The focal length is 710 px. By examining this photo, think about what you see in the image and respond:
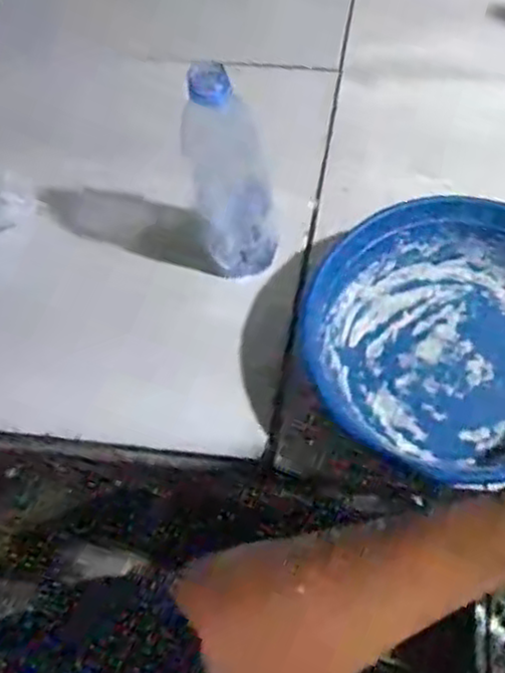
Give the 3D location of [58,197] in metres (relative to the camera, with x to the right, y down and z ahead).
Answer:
(-0.215, -0.161, 0.833)

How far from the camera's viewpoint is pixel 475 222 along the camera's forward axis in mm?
660

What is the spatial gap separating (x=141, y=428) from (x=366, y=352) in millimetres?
400

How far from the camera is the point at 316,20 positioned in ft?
3.083

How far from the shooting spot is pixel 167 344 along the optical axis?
0.954m

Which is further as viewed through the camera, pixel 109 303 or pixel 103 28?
pixel 109 303

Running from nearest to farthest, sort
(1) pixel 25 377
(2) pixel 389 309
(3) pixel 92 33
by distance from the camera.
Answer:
(2) pixel 389 309
(3) pixel 92 33
(1) pixel 25 377

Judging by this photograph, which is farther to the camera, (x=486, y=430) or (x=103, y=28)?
(x=103, y=28)

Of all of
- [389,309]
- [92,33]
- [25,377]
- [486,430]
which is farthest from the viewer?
[25,377]

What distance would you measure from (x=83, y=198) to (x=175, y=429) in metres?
0.323

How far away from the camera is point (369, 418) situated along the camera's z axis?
24.88 inches

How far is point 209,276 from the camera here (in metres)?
0.950

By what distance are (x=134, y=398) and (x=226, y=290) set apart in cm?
17.8

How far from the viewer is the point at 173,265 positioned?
930 millimetres

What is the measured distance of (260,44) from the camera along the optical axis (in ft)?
3.120

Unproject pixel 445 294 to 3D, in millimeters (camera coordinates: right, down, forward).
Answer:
(191, -41, 683)

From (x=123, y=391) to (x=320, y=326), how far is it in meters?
0.396

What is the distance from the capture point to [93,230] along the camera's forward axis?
0.875 metres

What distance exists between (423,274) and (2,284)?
483 millimetres

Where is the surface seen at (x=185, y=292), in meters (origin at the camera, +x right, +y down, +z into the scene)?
(-0.083, -0.060, 0.947)

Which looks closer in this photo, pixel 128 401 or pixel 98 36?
pixel 98 36

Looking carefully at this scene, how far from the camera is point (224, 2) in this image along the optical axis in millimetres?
887

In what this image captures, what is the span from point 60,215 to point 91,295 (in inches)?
4.46
